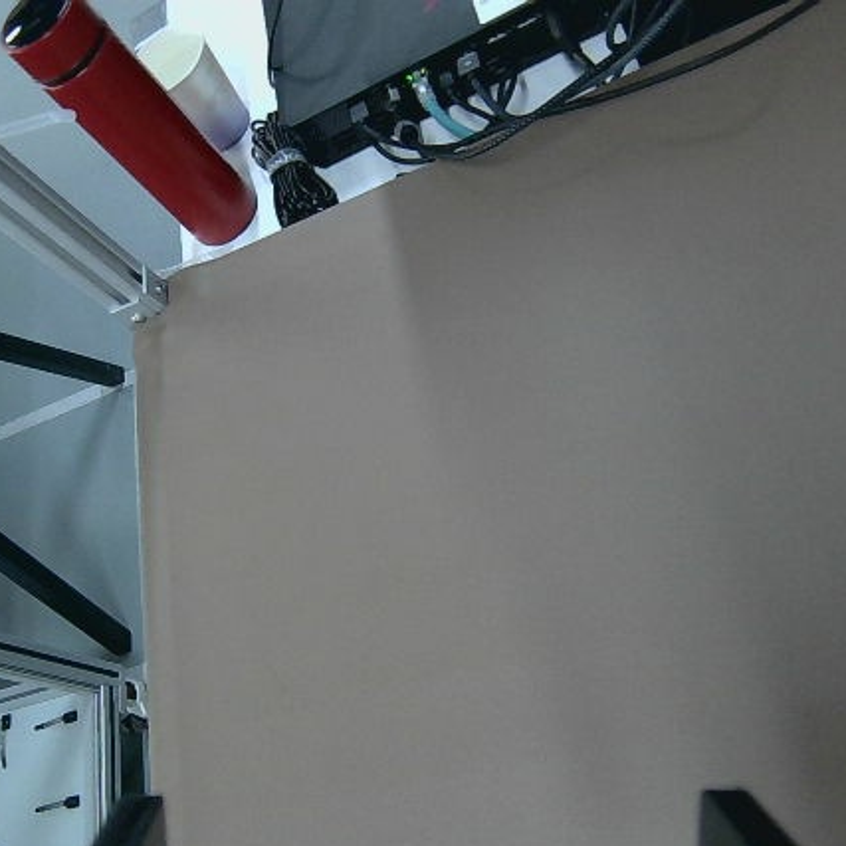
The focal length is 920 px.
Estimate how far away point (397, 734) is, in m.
0.49
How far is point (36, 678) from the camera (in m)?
1.40
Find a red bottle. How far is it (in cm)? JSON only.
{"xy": [60, 40], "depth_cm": 57.9}
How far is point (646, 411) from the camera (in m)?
0.50
